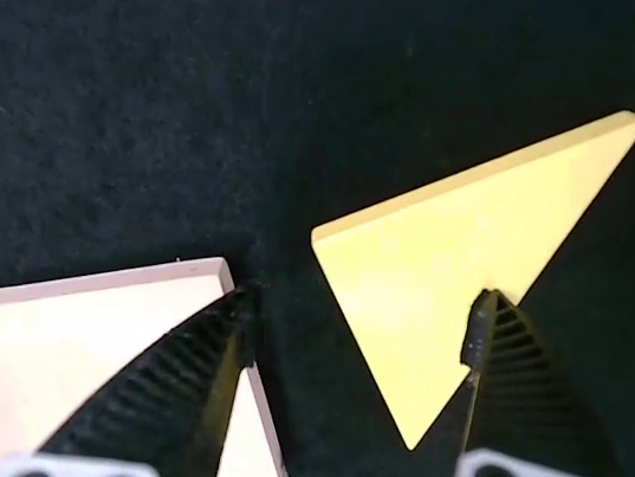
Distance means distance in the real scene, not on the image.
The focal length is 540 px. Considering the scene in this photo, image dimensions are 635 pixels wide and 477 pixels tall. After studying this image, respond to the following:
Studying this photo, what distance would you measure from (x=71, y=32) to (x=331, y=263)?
0.071 m

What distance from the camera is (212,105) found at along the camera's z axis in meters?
0.109

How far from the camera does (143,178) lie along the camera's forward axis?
0.117m

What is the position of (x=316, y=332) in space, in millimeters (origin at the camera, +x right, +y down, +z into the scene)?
(0, 24, 136)

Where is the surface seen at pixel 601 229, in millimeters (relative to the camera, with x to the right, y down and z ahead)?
(62, -2, 121)

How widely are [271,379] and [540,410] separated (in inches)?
2.88

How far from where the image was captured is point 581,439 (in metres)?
0.084

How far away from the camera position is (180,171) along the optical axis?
0.116m

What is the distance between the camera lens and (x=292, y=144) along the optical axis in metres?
0.113

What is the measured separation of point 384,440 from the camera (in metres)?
0.153

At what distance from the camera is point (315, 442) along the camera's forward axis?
6.07 inches

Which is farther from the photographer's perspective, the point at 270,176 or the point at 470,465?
the point at 270,176

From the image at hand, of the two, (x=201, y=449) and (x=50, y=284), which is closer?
(x=201, y=449)

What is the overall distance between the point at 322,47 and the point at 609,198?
0.069 metres

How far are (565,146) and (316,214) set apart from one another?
5.2 cm

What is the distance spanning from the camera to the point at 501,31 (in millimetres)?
102

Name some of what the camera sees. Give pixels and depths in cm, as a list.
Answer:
- yellow triangle (458, 251): 11.9 cm

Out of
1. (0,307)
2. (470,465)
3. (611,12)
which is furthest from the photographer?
(0,307)
